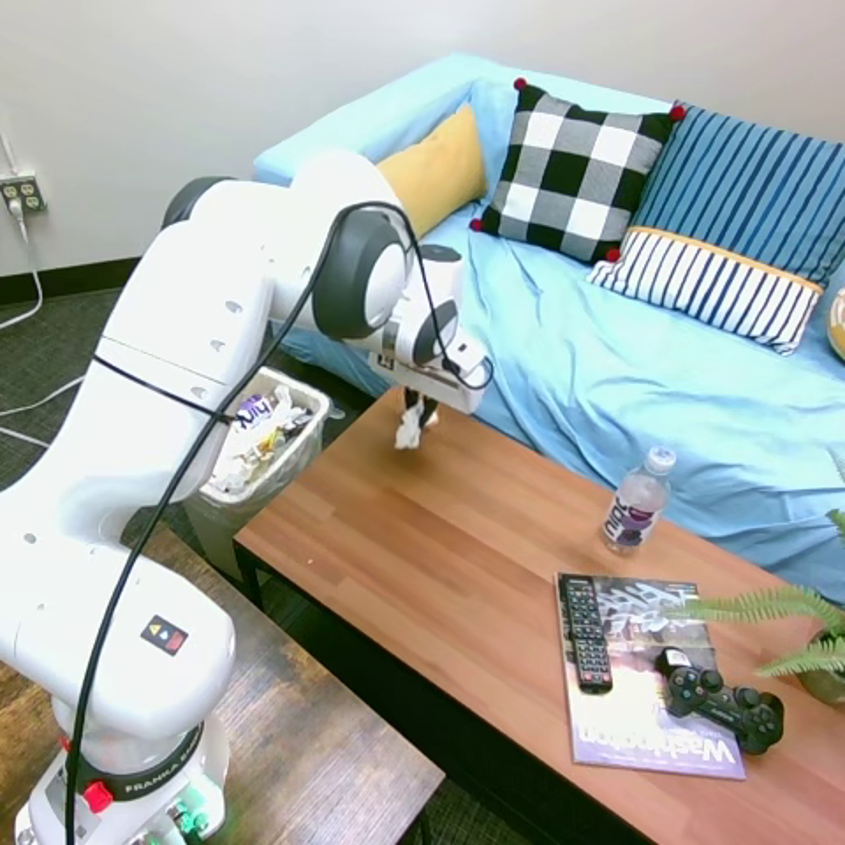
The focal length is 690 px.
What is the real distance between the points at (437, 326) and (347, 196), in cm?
33.7
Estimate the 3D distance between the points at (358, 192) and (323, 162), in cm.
5.2
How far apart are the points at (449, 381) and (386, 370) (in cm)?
12.1
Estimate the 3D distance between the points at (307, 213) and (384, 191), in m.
0.111
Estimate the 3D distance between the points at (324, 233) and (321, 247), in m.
0.012
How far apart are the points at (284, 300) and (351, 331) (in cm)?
5.9
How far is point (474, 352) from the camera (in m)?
1.036
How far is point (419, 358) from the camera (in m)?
0.924
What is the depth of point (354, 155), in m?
0.623
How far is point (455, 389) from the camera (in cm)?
106.6
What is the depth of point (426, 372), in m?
1.086
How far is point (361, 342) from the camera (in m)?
0.558
